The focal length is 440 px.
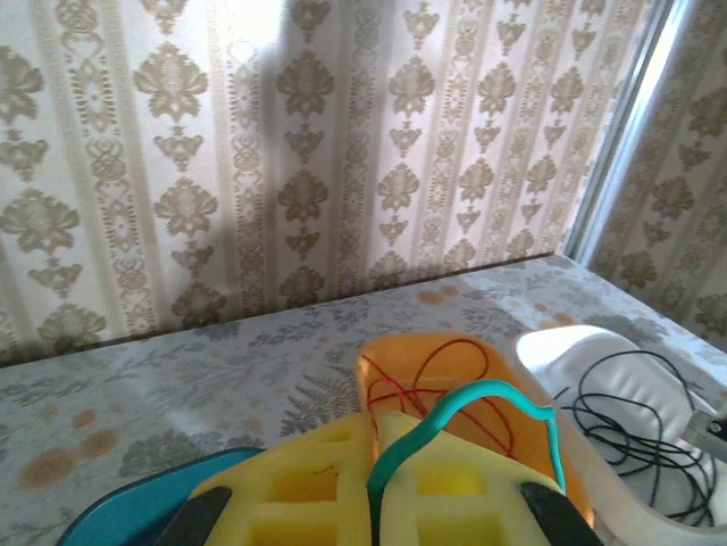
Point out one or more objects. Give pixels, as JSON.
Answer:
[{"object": "green cable", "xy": [483, 393]}]

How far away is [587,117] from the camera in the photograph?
0.728m

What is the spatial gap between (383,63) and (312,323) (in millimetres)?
340

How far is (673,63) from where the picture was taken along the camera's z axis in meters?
0.682

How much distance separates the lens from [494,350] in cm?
48.2

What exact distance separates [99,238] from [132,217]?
41 millimetres

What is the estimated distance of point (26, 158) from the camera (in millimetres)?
413

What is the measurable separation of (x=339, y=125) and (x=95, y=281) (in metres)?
0.335

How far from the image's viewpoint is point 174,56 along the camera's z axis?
0.426m

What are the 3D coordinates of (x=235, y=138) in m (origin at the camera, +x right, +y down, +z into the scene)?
(-0.147, -0.151, 0.492)

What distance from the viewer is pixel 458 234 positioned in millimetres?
727

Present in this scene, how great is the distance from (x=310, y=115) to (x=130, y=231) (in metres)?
0.243

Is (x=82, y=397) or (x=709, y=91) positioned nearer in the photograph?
(x=82, y=397)

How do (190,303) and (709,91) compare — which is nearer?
(190,303)

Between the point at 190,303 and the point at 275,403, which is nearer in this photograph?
the point at 275,403

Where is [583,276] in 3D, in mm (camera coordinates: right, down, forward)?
(385, 6, 786)

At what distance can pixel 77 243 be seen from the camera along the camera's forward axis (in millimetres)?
471

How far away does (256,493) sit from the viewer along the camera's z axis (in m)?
0.063
